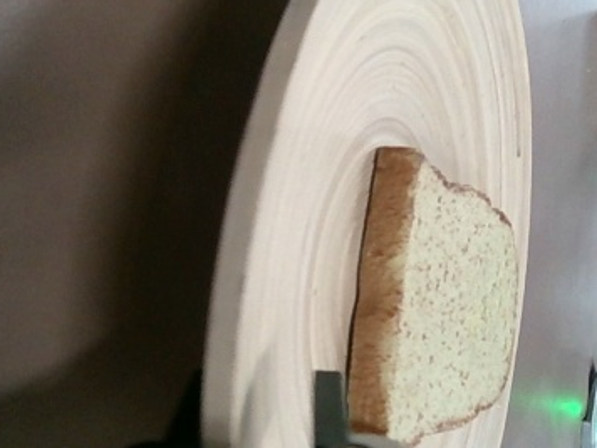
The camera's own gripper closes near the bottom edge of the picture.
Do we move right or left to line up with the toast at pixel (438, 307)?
Right.

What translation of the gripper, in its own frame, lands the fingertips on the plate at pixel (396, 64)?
Right 4.4 centimeters, then up 10.2 centimeters, then forward 9.4 centimeters.

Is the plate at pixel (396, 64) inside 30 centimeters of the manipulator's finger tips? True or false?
True.

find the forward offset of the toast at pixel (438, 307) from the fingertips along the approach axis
11.1 centimeters.

